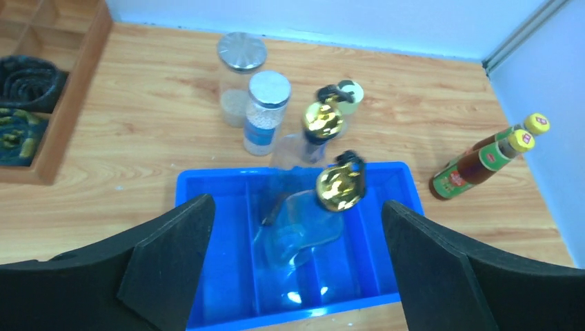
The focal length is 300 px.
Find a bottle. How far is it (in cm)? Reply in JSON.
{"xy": [476, 167], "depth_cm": 46.7}
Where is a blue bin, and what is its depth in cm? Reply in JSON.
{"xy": [238, 289], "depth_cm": 41.9}
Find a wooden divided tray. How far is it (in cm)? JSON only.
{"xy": [54, 30], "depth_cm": 48.7}
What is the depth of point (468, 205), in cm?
57.4
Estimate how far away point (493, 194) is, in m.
0.600
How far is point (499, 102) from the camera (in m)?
0.796
